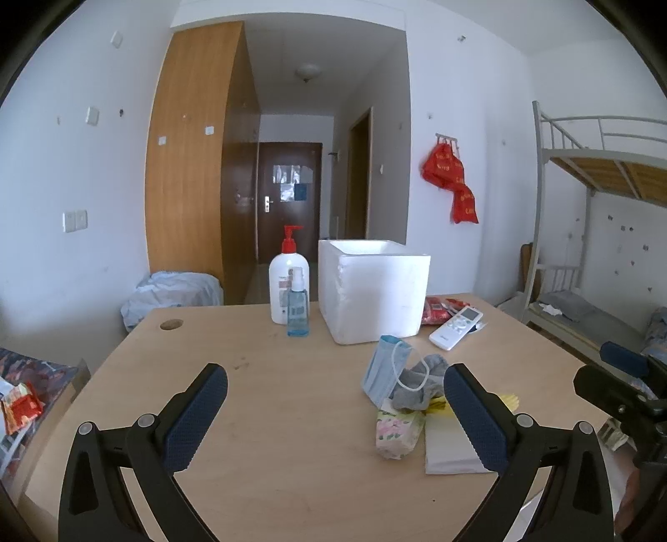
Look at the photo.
Work out how far the spot at pixel (249, 229) is from the camera's viewpoint.
A) 14.4 ft
B) 4.5 ft
C) 6.6 ft
D) 9.8 ft
D
Based on this photo, what's the distance between the spot at pixel (512, 161) and the spot at pixel (404, 156)?
A) 2.0 ft
B) 6.6 ft
C) 3.7 ft
C
how far away is the spot at pixel (406, 169) from the camera in this shot
A) 1.4 ft
B) 5.3 ft
C) 2.7 ft
B
In terms of depth, which comes first from the camera: the spot at pixel (171, 393) or the spot at pixel (512, 161)?
A) the spot at pixel (512, 161)
B) the spot at pixel (171, 393)
B
